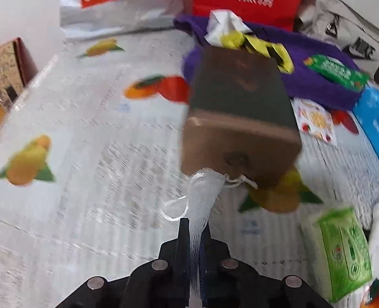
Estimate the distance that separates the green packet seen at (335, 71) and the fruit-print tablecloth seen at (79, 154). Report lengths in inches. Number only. 15.5
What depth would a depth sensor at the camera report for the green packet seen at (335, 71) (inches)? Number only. 10.5
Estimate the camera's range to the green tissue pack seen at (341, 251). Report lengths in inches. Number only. 4.1
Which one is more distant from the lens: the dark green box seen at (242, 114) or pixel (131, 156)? pixel (131, 156)
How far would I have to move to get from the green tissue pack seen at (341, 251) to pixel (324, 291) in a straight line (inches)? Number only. 1.3
